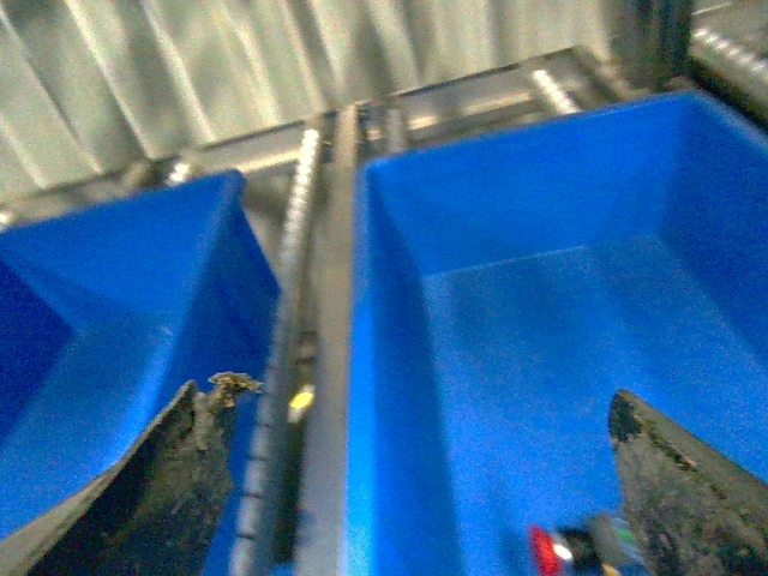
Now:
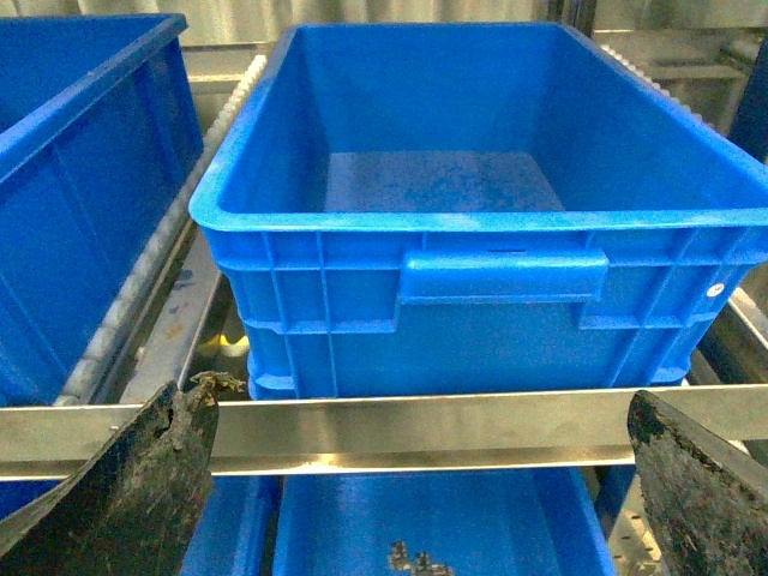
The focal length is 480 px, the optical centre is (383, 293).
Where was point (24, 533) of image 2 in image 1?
on the gripper
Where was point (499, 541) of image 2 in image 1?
out of view
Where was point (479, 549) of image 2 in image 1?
out of view
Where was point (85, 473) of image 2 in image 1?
on the gripper
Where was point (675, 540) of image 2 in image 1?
on the gripper
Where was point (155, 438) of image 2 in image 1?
on the gripper
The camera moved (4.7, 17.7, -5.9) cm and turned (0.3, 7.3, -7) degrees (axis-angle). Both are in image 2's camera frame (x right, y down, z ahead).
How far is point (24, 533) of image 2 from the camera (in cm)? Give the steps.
Same point in image 1: it moves with the camera, so can't triangulate
Depth by eye ~ 6.2 cm
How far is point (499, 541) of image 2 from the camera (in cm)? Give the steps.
Same point in image 1: out of view, so can't triangulate
Depth by eye ~ 72.8 cm
